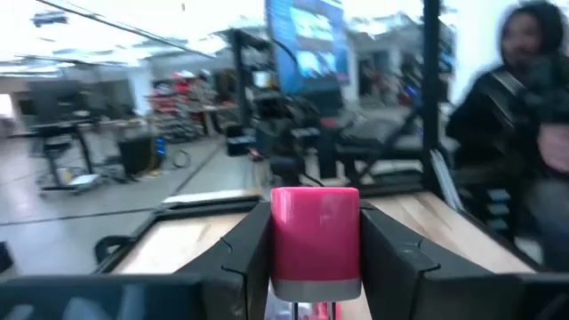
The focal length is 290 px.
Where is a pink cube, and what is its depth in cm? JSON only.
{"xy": [315, 233], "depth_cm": 8.7}
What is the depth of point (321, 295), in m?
0.085
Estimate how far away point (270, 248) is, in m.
0.090
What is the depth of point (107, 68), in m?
4.718
